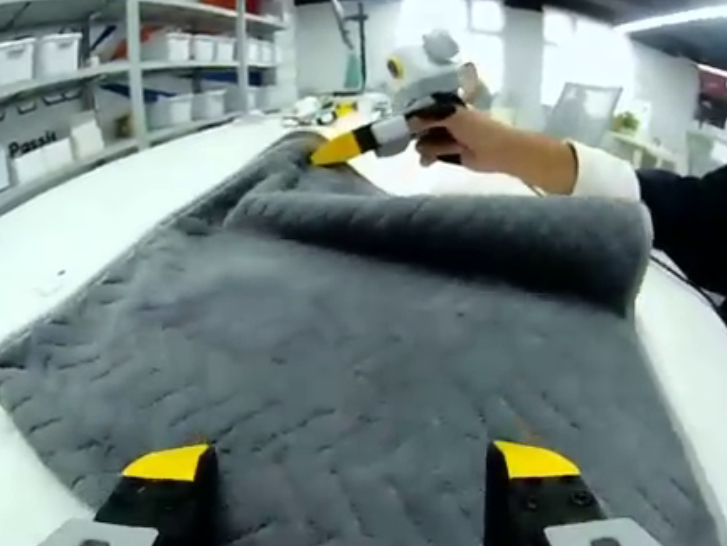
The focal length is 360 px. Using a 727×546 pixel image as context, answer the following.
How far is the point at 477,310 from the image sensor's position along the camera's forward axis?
19.0cm

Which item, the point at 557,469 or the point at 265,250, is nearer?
the point at 557,469

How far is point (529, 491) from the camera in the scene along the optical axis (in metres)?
0.076

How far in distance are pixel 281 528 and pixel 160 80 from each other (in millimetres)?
3836

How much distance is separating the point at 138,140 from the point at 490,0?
5620 millimetres

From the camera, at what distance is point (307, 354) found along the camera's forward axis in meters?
0.163

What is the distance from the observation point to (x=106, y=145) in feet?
6.442

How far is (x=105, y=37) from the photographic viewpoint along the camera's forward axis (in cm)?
184.8

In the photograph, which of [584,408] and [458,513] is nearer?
[458,513]

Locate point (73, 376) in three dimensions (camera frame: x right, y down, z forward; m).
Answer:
(-0.150, 0.052, 0.134)

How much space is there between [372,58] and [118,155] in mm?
4473

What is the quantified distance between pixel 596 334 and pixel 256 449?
0.186 m

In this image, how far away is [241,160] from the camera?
1.953ft

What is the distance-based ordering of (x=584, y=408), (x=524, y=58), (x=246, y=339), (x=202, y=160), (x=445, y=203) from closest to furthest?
(x=584, y=408) < (x=246, y=339) < (x=445, y=203) < (x=202, y=160) < (x=524, y=58)

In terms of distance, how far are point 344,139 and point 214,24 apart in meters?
3.820

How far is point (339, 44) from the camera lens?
4.908 metres

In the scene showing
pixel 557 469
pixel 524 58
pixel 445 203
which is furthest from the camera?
pixel 524 58

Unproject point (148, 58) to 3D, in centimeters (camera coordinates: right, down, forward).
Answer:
(-170.9, -179.0, 214.0)

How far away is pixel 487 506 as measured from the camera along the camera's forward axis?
9.3 cm

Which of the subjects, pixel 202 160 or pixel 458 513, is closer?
pixel 458 513

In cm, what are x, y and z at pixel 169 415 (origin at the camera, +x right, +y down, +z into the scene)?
(-8.2, 6.0, 12.6)

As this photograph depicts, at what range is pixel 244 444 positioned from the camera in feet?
0.391

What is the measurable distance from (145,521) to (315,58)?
6183 millimetres
